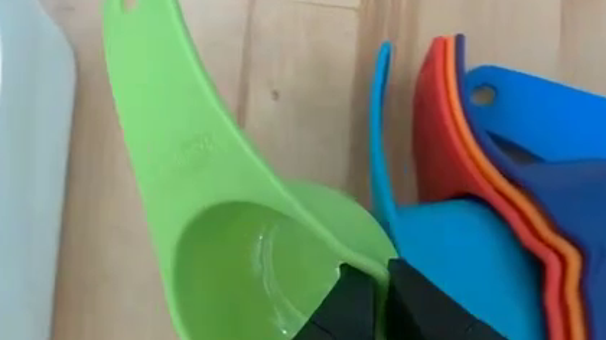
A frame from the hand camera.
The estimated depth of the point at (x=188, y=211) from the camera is 11.8 cm.
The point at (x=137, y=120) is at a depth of 12.5 cm.
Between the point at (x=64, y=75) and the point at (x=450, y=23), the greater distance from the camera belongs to the point at (x=450, y=23).
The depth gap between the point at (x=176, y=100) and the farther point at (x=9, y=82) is 2.1 cm.
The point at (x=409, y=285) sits 8.7 cm from the camera.
